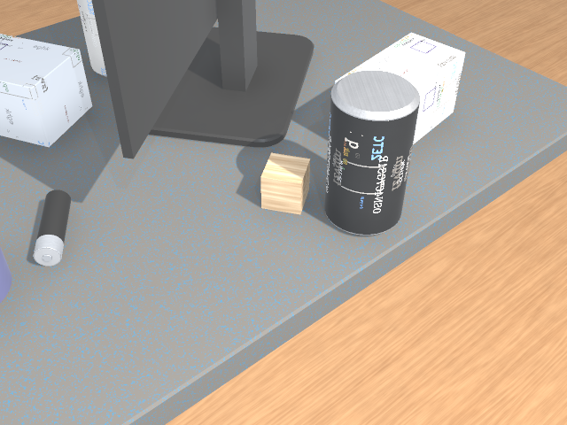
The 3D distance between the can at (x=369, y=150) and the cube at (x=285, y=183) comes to 3.6 inches.
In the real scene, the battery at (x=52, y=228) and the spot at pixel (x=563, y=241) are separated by 58.4 inches, point to point.
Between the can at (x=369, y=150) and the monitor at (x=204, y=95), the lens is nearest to the can.
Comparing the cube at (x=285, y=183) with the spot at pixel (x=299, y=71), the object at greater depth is the spot at pixel (x=299, y=71).
